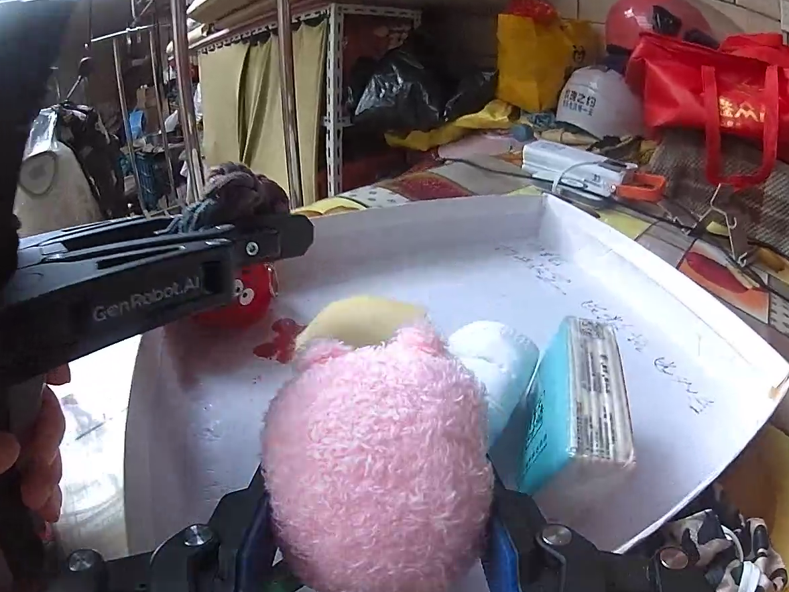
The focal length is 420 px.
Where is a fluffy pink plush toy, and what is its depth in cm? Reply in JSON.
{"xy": [379, 465], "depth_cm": 8.4}
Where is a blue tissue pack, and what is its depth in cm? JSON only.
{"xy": [576, 398], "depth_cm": 12.1}
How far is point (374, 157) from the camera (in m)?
1.080
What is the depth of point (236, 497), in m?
0.092
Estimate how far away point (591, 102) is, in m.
0.619
